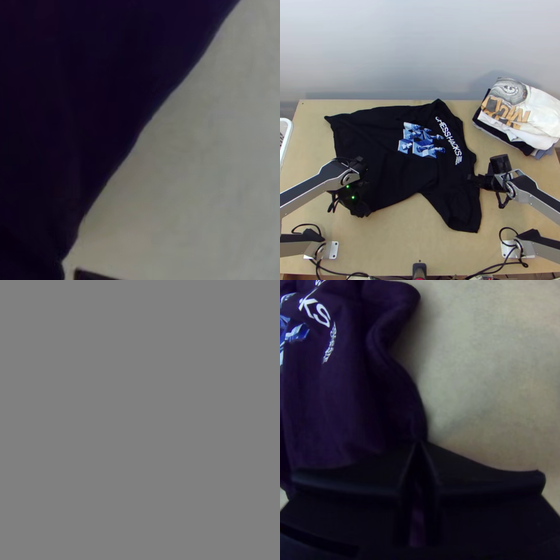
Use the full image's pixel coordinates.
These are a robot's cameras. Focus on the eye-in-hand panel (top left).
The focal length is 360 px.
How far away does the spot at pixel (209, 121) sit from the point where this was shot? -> Roughly 6 in from the viewpoint.
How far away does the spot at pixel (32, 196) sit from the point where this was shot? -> Roughly 5 in from the viewpoint.
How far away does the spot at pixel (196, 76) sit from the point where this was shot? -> Roughly 6 in from the viewpoint.
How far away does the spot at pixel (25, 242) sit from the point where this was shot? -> Roughly 5 in from the viewpoint.
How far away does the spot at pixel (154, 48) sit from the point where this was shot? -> Roughly 5 in from the viewpoint.
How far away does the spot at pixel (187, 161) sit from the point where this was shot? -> Roughly 6 in from the viewpoint.
